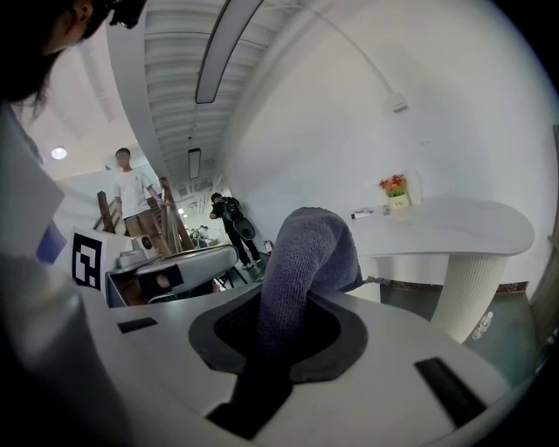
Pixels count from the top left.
Does the cloth @ (306, 254) appear closer to the camera than point (294, 142) in this picture? Answer: Yep
Checking: how far is point (334, 193) from my camera right now? Answer: Looks like 1036 mm.
When you look at this picture and think about how far things are from the camera, which would you say is nearer, point (360, 223) or point (264, 160)? Answer: Point (360, 223) is closer to the camera.
Point (346, 311) and point (308, 240): which of them is farther from the lens? Answer: Point (308, 240) lies farther out.
If I drew a straight line from the cloth @ (306, 254) to point (308, 240), how long would it be? Answer: ~11 mm
What's the z-distance of point (365, 131) from the camera? Answer: Its depth is about 659 mm.
How far apart, point to point, are point (346, 311) and point (294, 142)? Answer: Just about 1305 mm.
